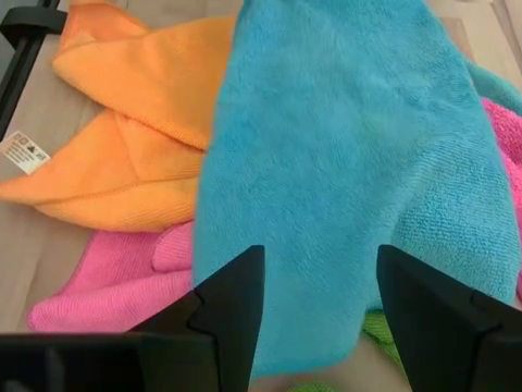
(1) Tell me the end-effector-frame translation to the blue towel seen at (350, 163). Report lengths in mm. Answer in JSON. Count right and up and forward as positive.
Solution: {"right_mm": 25, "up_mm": 1, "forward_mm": 110}
